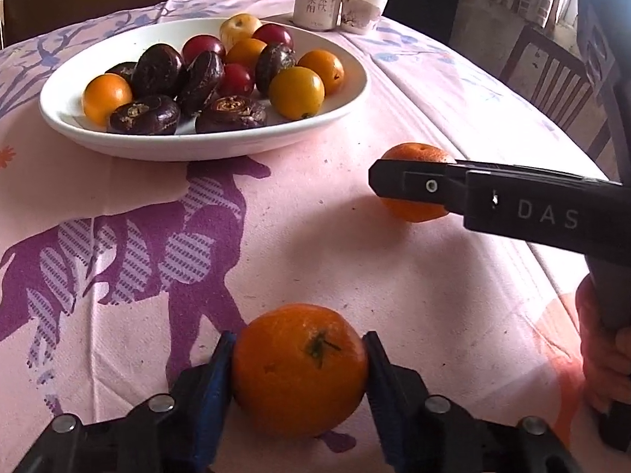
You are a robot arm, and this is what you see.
> If I add a logo on one half, which half keeps it off the part of the white plate at column 61, row 92, left or right?
right
> Would the centre of the photo get closer to the white plate at column 61, row 92 if the white plate at column 61, row 92 were nudged slightly rightward?
yes
